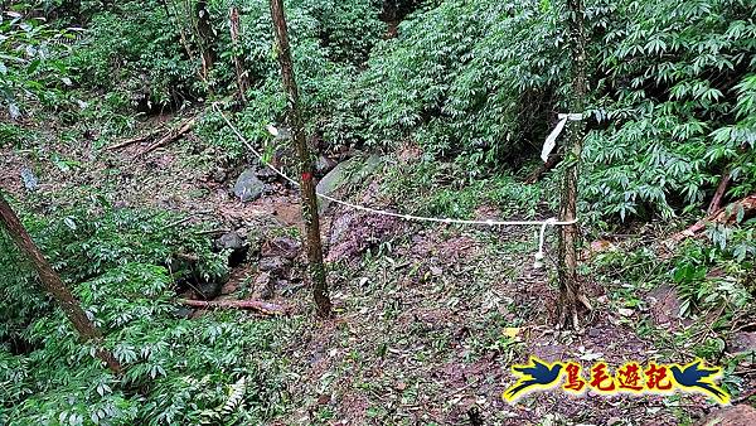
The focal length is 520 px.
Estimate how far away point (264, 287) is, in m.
6.08
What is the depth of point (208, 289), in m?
6.28
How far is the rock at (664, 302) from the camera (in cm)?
342.4
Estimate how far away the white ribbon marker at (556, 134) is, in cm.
287.8
